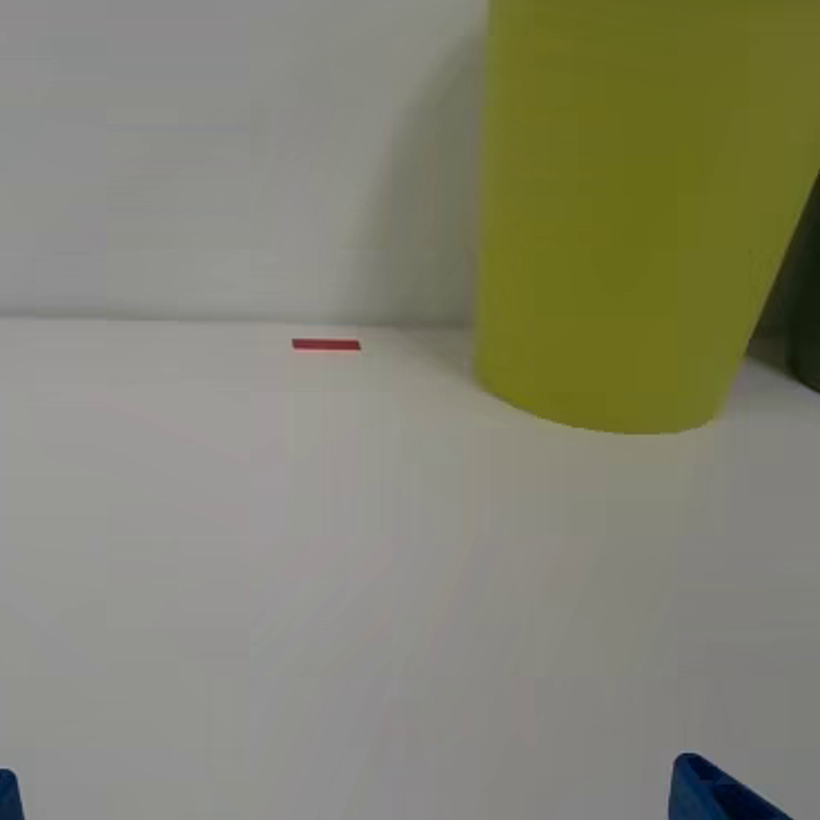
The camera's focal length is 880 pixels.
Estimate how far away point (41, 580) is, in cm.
34.8
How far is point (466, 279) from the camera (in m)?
0.626
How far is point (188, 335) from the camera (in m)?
0.604
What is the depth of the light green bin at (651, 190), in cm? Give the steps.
True size ≈ 16.9 cm
Opposite edges: (482, 186), (805, 205)
Apparent size = √((805 − 482)² + (205 − 186)²) = 324 px
Distance from the camera = focal length × true size ÷ apparent size = 880 × 16.9 ÷ 324 = 45.9 cm
